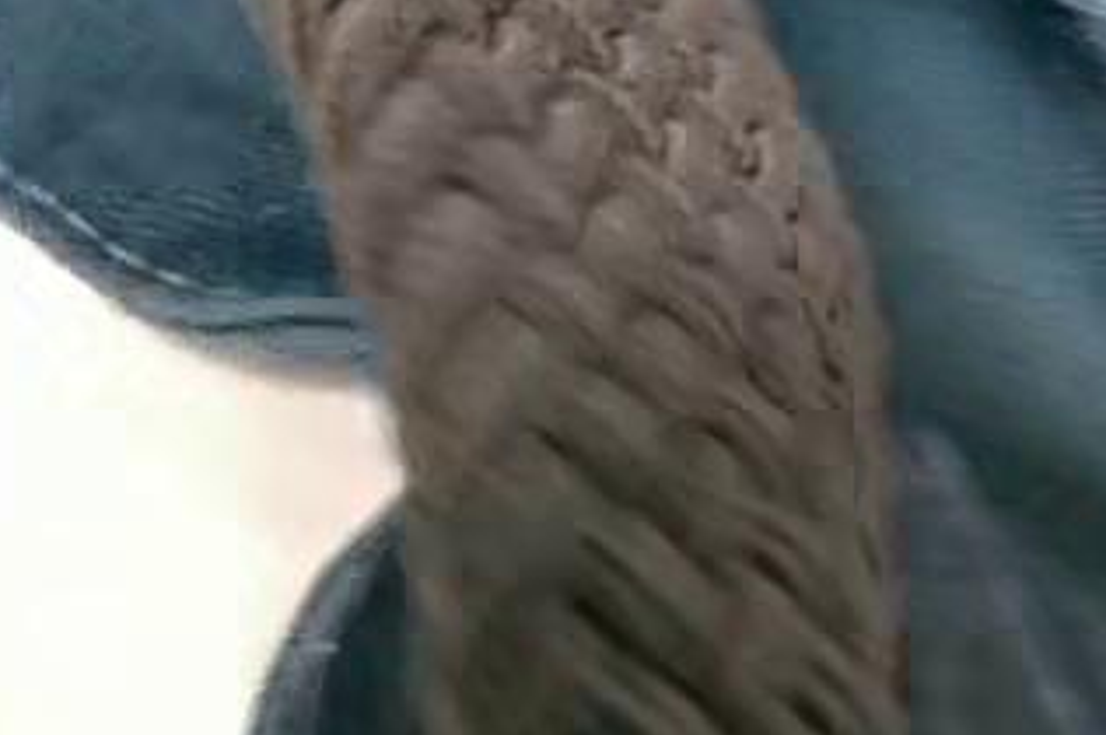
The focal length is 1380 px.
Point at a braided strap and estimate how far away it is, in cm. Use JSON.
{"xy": [593, 239], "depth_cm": 7.6}
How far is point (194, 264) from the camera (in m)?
0.125
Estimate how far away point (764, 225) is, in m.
0.080
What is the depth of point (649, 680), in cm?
7.1
